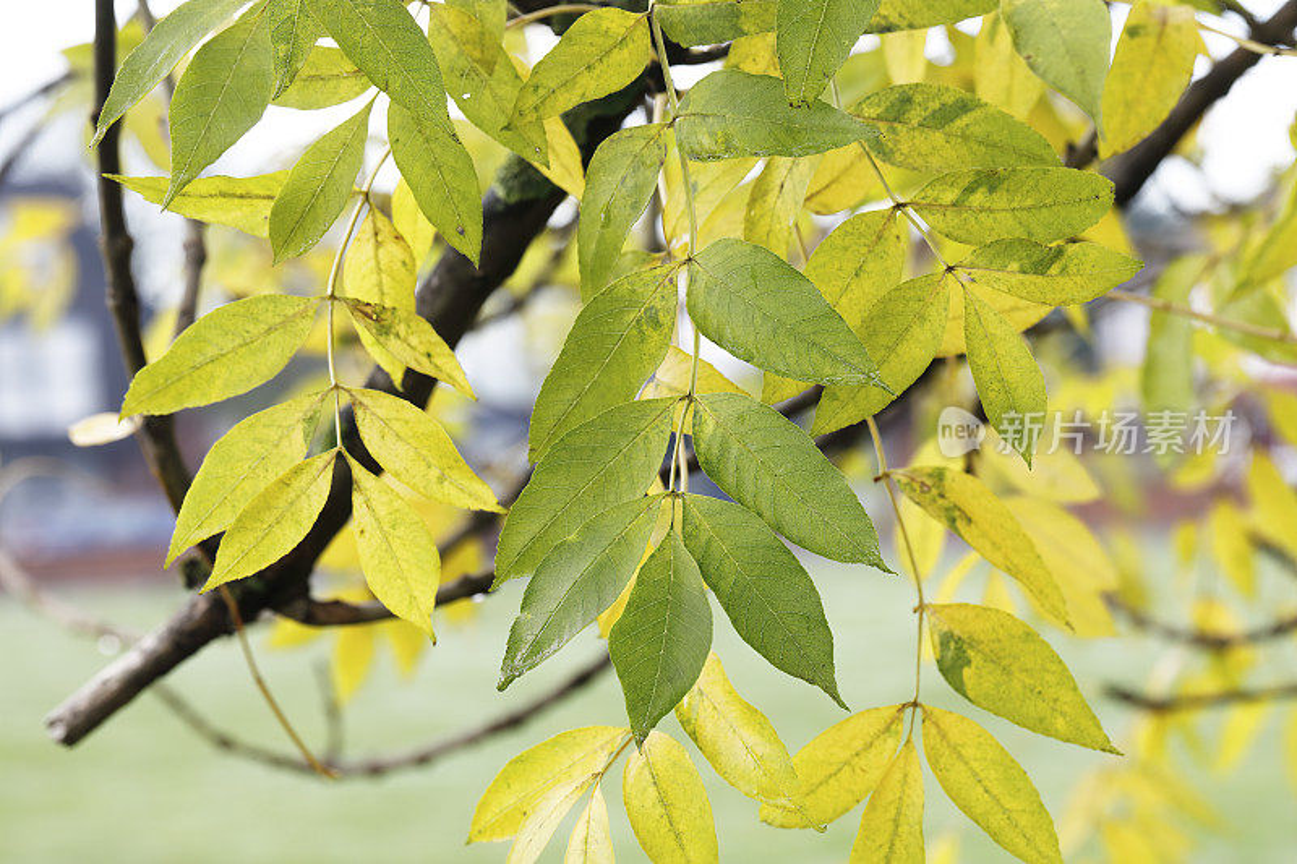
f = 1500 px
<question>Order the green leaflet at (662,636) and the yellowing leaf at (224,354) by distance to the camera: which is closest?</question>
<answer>The green leaflet.</answer>
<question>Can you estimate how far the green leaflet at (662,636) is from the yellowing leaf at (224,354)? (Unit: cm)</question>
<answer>~19.7 centimeters.</answer>
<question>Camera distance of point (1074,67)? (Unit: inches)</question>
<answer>~21.1 inches.</answer>
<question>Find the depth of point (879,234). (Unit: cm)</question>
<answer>~52.9 centimeters.</answer>
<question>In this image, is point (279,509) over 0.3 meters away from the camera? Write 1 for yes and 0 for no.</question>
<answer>1</answer>
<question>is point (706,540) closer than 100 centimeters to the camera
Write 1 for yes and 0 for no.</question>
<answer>1</answer>
